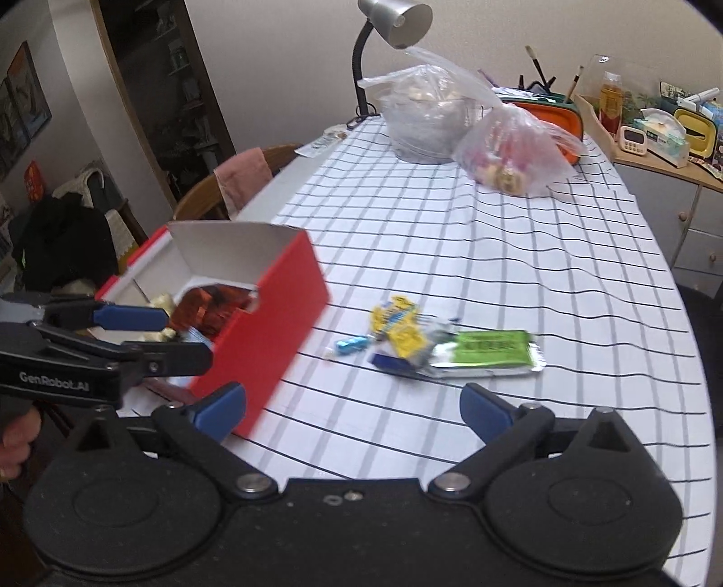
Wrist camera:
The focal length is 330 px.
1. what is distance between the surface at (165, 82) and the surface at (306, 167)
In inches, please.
119.5 inches.
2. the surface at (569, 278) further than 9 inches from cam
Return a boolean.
True
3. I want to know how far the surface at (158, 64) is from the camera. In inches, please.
86.8 inches.
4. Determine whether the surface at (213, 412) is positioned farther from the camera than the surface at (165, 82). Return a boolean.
False
